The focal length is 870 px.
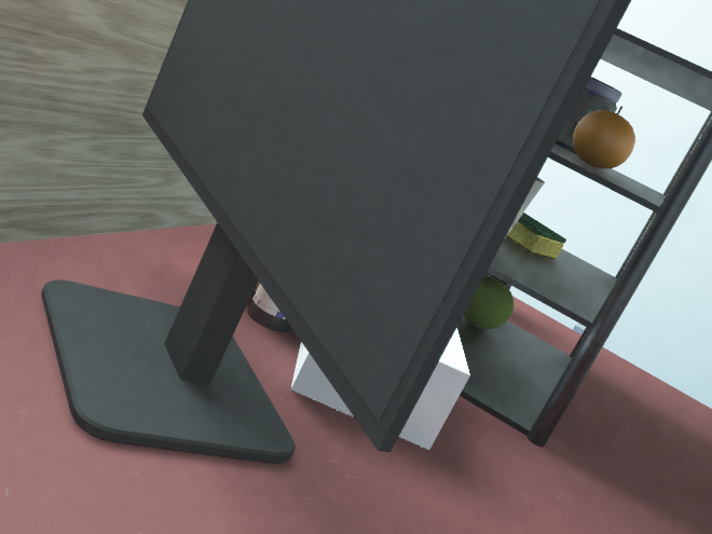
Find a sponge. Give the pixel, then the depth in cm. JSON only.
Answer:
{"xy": [536, 237], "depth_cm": 110.7}

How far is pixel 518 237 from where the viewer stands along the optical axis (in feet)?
3.70

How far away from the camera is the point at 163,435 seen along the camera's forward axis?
589mm

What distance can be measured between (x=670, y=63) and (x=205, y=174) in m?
0.47

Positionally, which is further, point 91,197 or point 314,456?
point 91,197

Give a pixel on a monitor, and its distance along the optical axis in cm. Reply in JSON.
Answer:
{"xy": [329, 201], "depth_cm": 52.9}

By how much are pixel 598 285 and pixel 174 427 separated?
678 millimetres

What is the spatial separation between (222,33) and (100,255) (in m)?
0.25

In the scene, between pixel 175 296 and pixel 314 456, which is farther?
pixel 175 296

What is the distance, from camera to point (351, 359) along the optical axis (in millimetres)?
469

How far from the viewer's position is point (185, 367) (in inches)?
26.35

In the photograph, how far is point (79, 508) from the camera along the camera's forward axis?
49.9cm

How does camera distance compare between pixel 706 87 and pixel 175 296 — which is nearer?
pixel 175 296

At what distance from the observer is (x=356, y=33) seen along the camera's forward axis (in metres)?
0.55

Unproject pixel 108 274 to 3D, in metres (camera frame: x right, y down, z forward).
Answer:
(-0.231, 0.007, 0.819)

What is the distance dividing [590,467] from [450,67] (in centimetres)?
59.4

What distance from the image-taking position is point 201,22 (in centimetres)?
80.2

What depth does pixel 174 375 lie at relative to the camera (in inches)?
26.46

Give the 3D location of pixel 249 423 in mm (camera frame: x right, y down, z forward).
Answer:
(-80, 117, 657)
